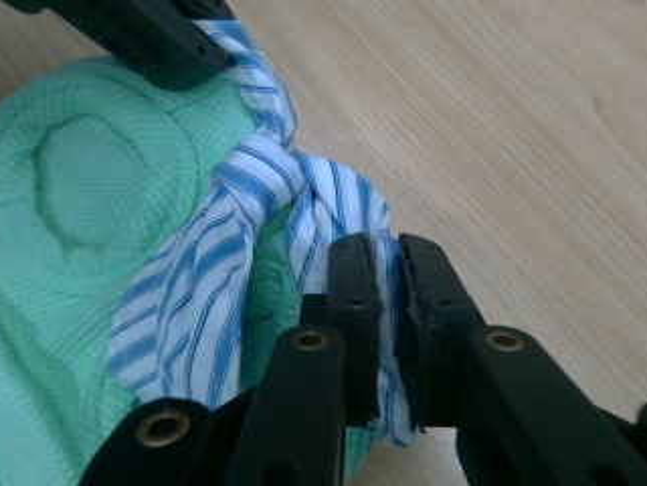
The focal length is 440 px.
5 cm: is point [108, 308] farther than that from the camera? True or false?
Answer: True
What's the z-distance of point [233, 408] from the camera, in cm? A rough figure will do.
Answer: 6 cm
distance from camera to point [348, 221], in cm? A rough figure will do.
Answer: 9 cm
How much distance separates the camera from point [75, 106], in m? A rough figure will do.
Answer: 0.14 m
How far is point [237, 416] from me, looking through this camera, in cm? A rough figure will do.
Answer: 6 cm
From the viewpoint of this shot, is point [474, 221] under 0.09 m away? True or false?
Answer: False
